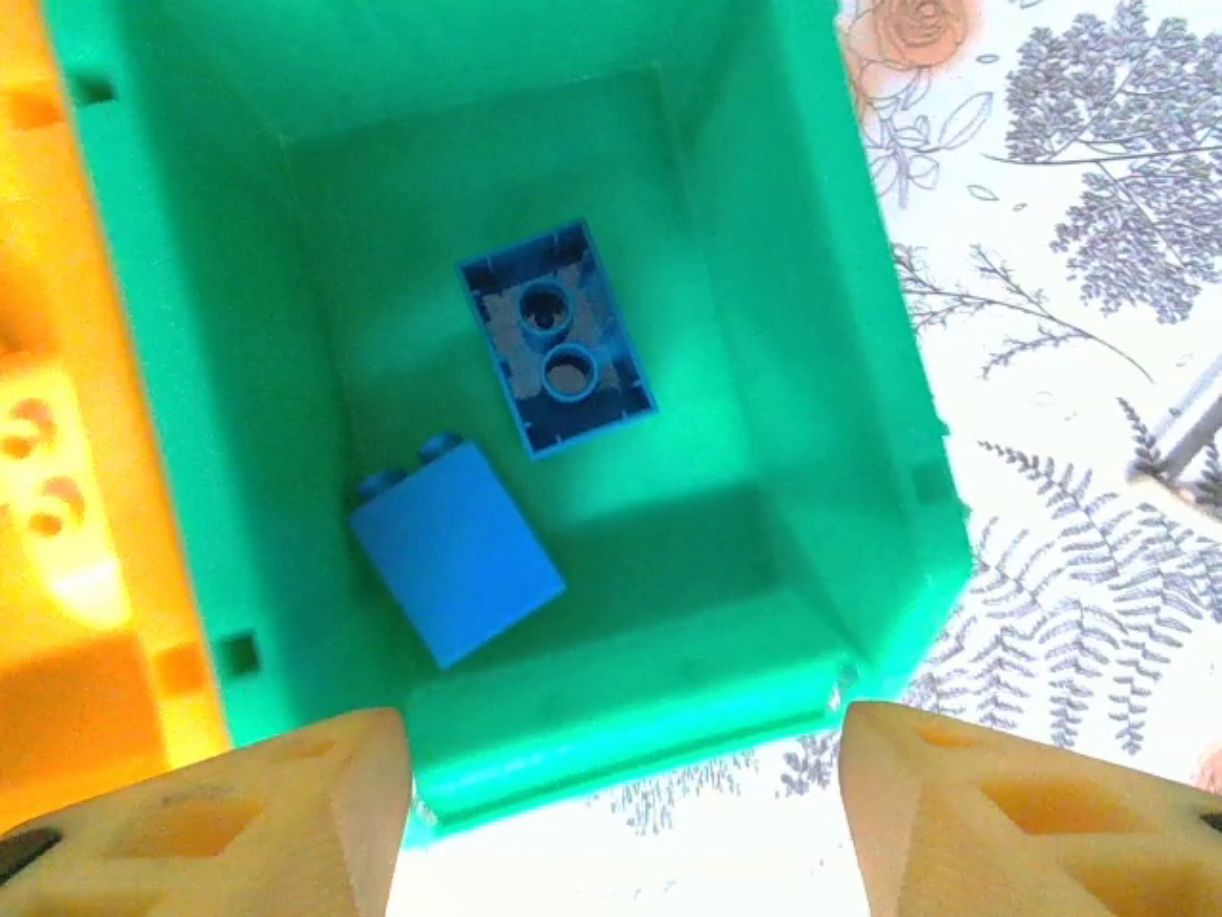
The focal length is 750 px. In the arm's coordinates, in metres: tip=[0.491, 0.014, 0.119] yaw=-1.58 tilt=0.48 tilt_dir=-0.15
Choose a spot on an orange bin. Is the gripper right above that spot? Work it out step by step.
Orange bin: at (107, 686)
Where the gripper would land: (594, 611)
Gap right in the picture ≈ -0.121 m
Gap up in the picture ≈ -0.015 m
Picture right, in the arm's axes = (cos(yaw), sin(yaw)) = (cos(-1.58), sin(-1.58)) = (-0.009, -1.000)
Picture up, in the arm's axes = (-sin(yaw), cos(yaw)) = (1.000, -0.009)
Move = gap right × picture right + gap up × picture up = -0.121 × (-0.009, -1.000) + (-0.015) × (1.000, -0.009) = (-0.014, 0.121) m
Goal = tip + move = (0.491, 0.014) + (-0.014, 0.121) = (0.477, 0.135) m
Length of the move = √((-0.014)² + 0.121²) = 0.122 m
Lined up (within 0.02 m)? 0.122 ≥ 0.02, so no
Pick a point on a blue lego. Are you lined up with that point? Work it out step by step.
Blue lego: at (541, 295)
Where the gripper would land: (594, 611)
Gap right in the picture ≈ -0.012 m
Gap up in the picture ≈ 0.078 m
Picture right, in the arm's axes = (cos(yaw), sin(yaw)) = (cos(-1.58), sin(-1.58)) = (-0.009, -1.000)
Picture up, in the arm's axes = (-sin(yaw), cos(yaw)) = (1.000, -0.009)
Move = gap right × picture right + gap up × picture up = -0.012 × (-0.009, -1.000) + 0.078 × (1.000, -0.009) = (0.078, 0.011) m
Goal = tip + move = (0.491, 0.014) + (0.078, 0.011) = (0.569, 0.025) m
Length of the move = √(0.078² + 0.011²) = 0.079 m
Lined up (within 0.02 m)? 0.079 ≥ 0.02, so no
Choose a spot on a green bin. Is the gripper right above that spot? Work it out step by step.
Green bin: at (302, 161)
Where the gripper would land: (594, 611)
Gap right in the picture ≈ -0.071 m
Gap up in the picture ≈ 0.114 m
Picture right, in the arm's axes = (cos(yaw), sin(yaw)) = (cos(-1.58), sin(-1.58)) = (-0.009, -1.000)
Picture up, in the arm's axes = (-sin(yaw), cos(yaw)) = (1.000, -0.009)
Move = gap right × picture right + gap up × picture up = -0.071 × (-0.009, -1.000) + 0.114 × (1.000, -0.009) = (0.115, 0.070) m
Goal = tip + move = (0.491, 0.014) + (0.115, 0.070) = (0.606, 0.084) m
Length of the move = √(0.115² + 0.070²) = 0.135 m
Lined up (within 0.02 m)? 0.135 ≥ 0.02, so no
